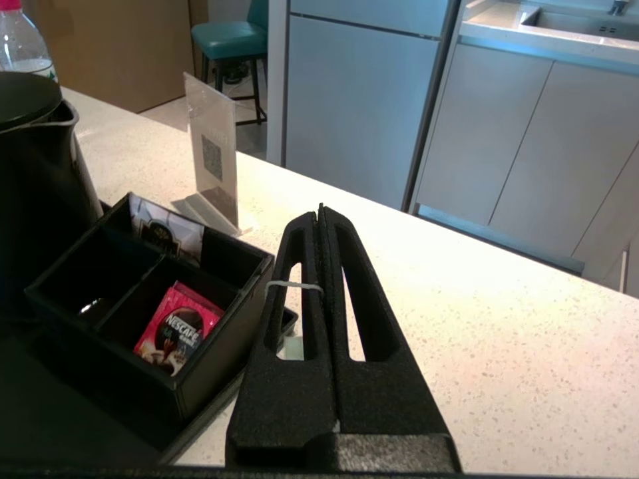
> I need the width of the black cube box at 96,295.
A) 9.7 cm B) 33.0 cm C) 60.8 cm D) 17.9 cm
D) 17.9 cm
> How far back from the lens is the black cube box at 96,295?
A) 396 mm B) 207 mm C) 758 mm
A) 396 mm
